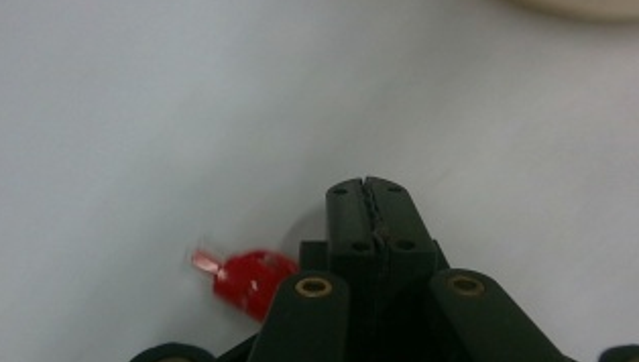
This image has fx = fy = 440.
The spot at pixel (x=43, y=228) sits 0.13 metres from the camera.
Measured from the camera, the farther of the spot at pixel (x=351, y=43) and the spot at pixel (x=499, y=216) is the spot at pixel (x=351, y=43).
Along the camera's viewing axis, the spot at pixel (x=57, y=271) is 0.12 metres out.
